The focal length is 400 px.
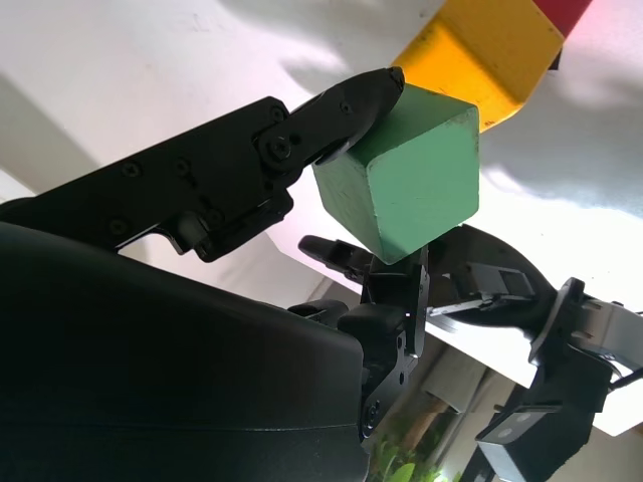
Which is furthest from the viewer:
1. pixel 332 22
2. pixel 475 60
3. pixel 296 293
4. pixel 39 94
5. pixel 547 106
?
pixel 296 293

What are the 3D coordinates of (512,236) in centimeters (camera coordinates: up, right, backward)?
(0.5, 17.8, -38.3)

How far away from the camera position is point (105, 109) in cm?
84.6

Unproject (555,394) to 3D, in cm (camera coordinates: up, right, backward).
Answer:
(-9.5, 14.0, -24.4)

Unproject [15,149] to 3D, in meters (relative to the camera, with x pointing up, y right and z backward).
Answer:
(0.168, -0.569, -0.708)

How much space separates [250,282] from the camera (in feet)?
4.326

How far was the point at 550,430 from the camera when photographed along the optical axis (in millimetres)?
229

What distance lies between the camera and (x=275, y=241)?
37.25 inches

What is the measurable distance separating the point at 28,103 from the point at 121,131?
0.178 meters

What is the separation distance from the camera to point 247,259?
128.5 centimetres

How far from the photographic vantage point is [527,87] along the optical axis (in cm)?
15.8

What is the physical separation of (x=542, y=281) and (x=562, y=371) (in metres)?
0.064

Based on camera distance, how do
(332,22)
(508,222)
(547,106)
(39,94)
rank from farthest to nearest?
(39,94) > (508,222) > (332,22) > (547,106)

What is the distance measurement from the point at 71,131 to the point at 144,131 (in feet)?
0.467

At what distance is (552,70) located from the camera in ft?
0.765

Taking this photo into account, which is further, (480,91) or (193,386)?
(480,91)

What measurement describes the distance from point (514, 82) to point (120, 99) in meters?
0.843

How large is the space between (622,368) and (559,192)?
132mm

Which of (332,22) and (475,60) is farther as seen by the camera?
(332,22)

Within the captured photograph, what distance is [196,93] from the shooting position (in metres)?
0.566

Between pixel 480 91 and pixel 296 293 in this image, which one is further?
pixel 296 293

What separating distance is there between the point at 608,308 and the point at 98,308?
30.0cm

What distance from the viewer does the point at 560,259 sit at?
369mm
